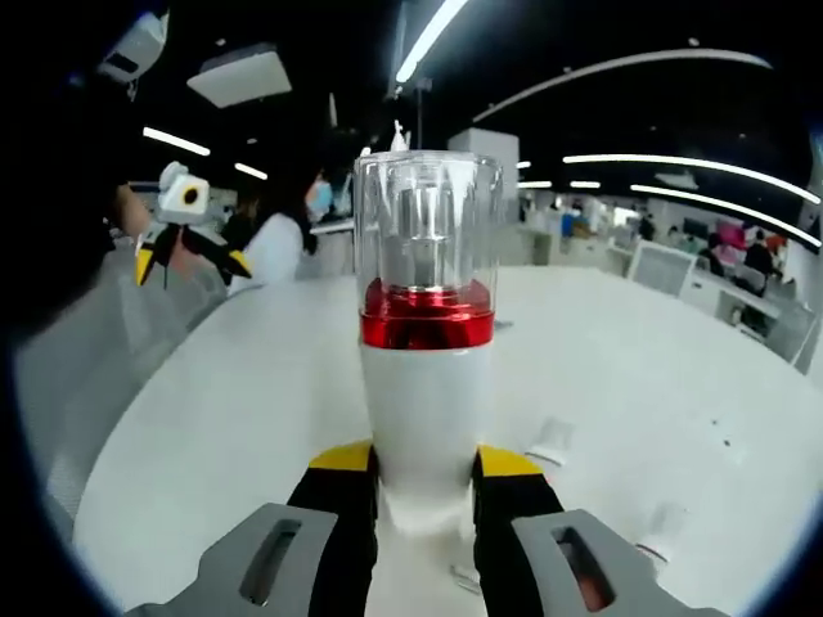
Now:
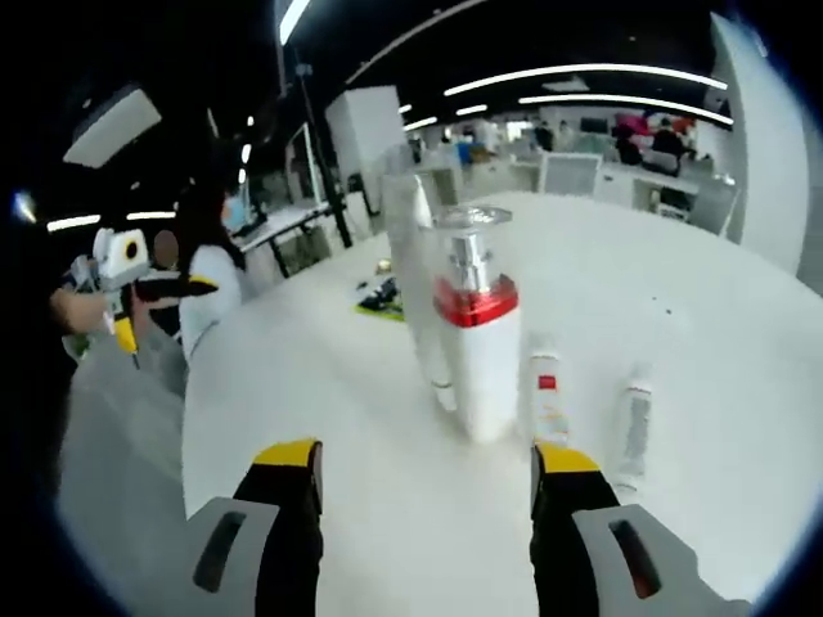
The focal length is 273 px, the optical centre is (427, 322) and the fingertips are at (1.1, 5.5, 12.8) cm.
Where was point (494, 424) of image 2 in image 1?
[423, 517]
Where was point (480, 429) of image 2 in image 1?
[399, 518]
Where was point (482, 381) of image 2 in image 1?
[406, 446]
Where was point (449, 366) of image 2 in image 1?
[370, 413]
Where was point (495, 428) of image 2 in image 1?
[426, 523]
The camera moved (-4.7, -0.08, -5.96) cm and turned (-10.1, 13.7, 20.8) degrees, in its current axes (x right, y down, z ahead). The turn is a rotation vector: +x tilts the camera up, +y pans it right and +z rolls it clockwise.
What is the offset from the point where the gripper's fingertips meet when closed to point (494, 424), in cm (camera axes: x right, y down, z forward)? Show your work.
Same point in image 1: (423, 517)
Lens distortion: large, but it mostly cancels out here
Corrected for the turn = (423, 517) rotated by (10.1, -13.7, -20.8) degrees = (417, 454)
Parallax in x = 417 - 494 = -77 px
Pixels from centre = 417 - 427 = -10 px
Depth = (focal length · move right - pixels from centre · move ahead) / parallax = (273 · (-4.7) - (-10) · (-5.96)) / (-77) = (-1283.1 - 59.6) / (-77) = -1342.7 / (-77) = 17.4 cm
Right of the camera ≈ 4.6 cm
Down from the camera ≈ 7.0 cm
Offset = (right, down, depth) - fingertips = (4.6, 7.0, 17.4) - (1.1, 5.5, 12.8) = (3.5, 1.5, 4.6) cm
Between the fingers? no
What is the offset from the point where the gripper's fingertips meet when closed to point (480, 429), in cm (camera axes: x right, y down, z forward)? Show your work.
Same point in image 1: (399, 518)
Lens distortion: large, but it mostly cancels out here
Corrected for the turn = (399, 518) rotated by (10.1, -13.7, -20.8) degrees = (397, 465)
Parallax in x = 397 - 480 = -83 px
Pixels from centre = 397 - 427 = -30 px
Depth = (focal length · move right - pixels from centre · move ahead) / parallax = (273 · (-4.7) - (-30) · (-5.96)) / (-83) = (-1283.1 - 178.8) / (-83) = -1461.9 / (-83) = 17.6 cm
Right of the camera ≈ 3.6 cm
Down from the camera ≈ 7.5 cm
Offset = (right, down, depth) - fingertips = (3.6, 7.5, 17.6) - (1.1, 5.5, 12.8) = (2.5, 2.0, 4.8) cm
Between the fingers? no
